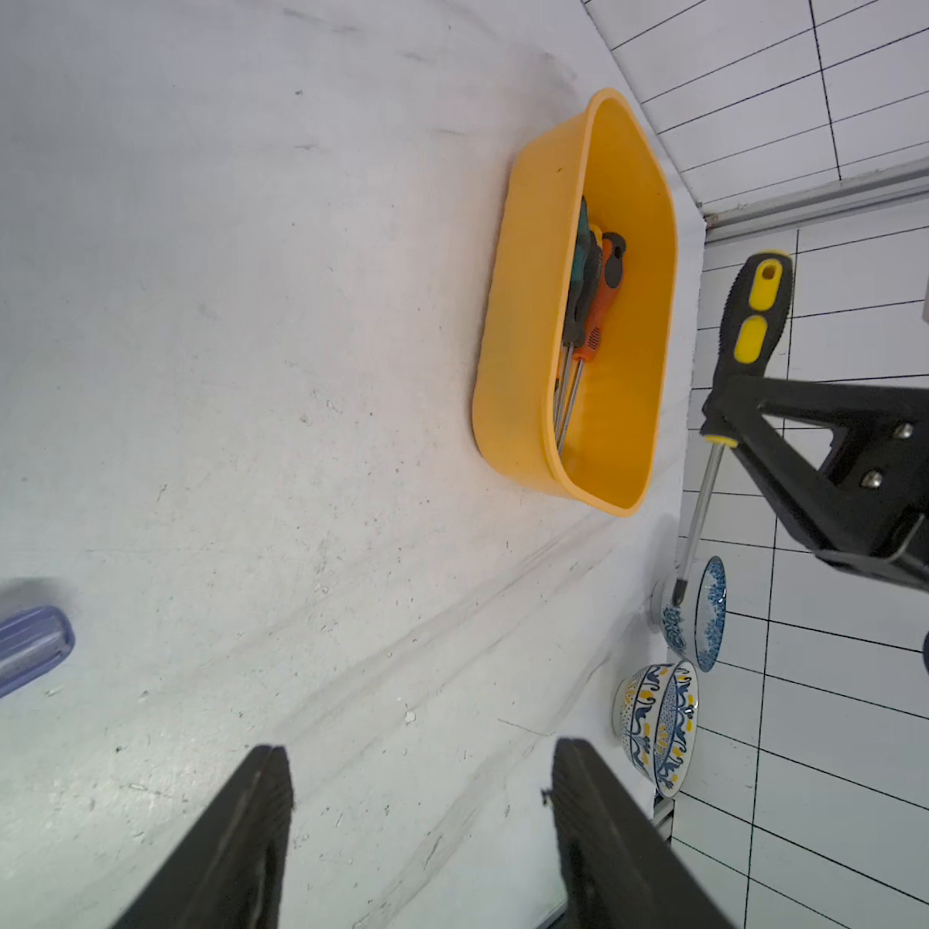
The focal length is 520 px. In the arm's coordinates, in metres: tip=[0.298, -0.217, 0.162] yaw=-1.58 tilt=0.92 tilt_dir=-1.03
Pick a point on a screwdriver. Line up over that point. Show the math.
Screwdriver: at (611, 259)
Going straight down, the gripper lands at: (110, 600)
Gap right in the image ≈ 0.354 m
Gap up in the image ≈ 0.187 m
Image right, in the arm's axes = (cos(yaw), sin(yaw)) = (cos(-1.58), sin(-1.58)) = (-0.009, -1.000)
Image up, in the arm's axes = (-sin(yaw), cos(yaw)) = (1.000, -0.009)
Move = gap right · image right + gap up · image up = 0.354 · (-0.009, -1.000) + 0.187 · (1.000, -0.009) = (0.184, -0.356) m
Target = tip + move = (0.298, -0.217) + (0.184, -0.356) = (0.482, -0.573) m
Length of the move = √(0.184² + (-0.356)²) = 0.401 m
Lined up to begin with (within 0.02 m)? 0.401 ≥ 0.02, so no
